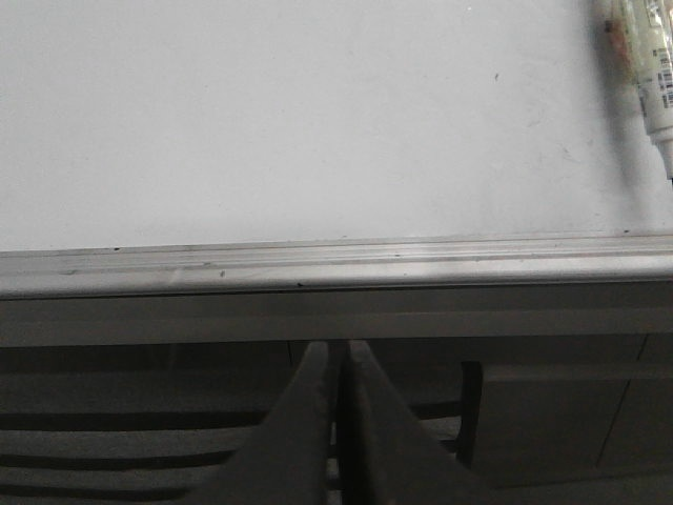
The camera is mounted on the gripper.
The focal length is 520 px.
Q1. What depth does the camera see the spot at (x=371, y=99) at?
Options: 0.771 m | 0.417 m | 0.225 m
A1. 0.225 m

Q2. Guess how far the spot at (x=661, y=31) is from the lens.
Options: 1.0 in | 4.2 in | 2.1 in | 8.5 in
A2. 8.5 in

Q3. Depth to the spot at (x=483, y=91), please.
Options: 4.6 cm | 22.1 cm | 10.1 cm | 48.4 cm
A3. 22.1 cm

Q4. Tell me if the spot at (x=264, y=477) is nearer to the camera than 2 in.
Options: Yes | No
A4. No

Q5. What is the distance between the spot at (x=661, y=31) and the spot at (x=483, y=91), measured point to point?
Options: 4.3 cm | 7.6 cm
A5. 7.6 cm

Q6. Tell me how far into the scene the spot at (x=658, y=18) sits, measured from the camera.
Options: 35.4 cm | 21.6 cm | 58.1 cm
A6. 21.6 cm

